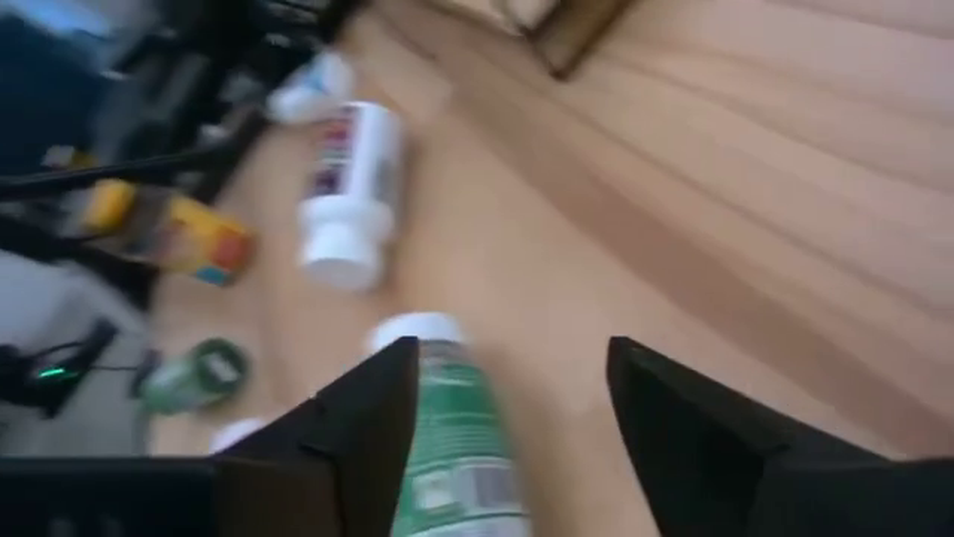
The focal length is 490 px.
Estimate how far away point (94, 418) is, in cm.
63.2
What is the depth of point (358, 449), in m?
0.066
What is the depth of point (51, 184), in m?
0.562
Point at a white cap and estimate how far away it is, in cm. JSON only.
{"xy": [428, 325], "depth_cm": 23.3}
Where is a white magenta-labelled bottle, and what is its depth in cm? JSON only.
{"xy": [349, 206], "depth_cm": 31.4}
